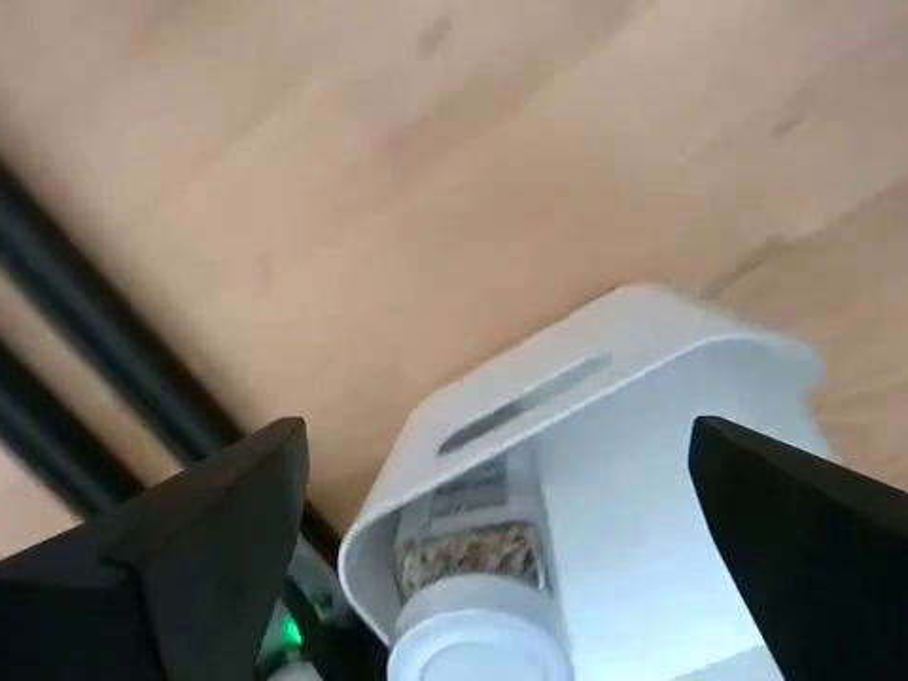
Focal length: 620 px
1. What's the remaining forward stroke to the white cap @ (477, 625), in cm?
Still 1.1 cm.
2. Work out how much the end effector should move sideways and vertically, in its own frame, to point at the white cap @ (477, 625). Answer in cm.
It's 0.1 cm to the left and 5.0 cm down in the gripper's frame.
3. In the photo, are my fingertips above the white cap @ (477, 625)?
Yes.
